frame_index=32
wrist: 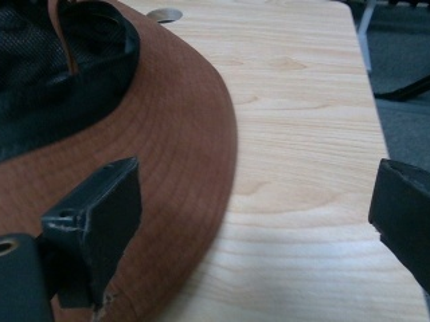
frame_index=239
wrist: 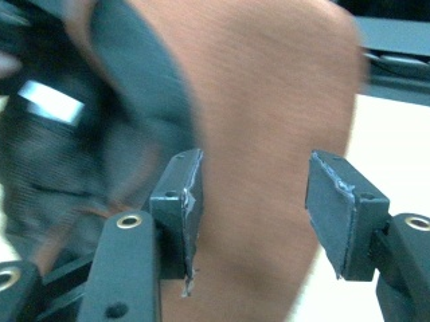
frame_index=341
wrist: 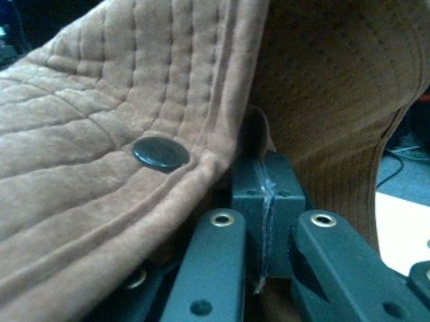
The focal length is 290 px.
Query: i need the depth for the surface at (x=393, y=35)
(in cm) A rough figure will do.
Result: 11 cm
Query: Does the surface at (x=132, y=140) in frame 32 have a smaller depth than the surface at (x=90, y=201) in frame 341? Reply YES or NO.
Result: NO
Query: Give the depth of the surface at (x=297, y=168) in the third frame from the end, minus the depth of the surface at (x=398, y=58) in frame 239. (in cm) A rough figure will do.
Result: -164 cm
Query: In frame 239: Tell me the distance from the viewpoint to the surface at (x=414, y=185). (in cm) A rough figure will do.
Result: 34 cm
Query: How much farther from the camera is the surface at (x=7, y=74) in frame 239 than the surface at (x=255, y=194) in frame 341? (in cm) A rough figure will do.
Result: 9 cm
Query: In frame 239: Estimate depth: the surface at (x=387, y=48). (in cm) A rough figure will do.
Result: 153 cm
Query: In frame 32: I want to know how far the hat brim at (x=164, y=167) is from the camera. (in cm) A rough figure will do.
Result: 19 cm
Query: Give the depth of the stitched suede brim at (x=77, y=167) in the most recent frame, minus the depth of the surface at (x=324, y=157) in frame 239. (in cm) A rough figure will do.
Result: -2 cm
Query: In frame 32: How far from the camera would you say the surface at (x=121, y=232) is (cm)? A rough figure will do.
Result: 8 cm
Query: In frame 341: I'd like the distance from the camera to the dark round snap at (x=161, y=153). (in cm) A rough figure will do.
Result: 8 cm
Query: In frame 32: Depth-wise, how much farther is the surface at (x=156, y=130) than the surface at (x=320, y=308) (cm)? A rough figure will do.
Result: 5 cm
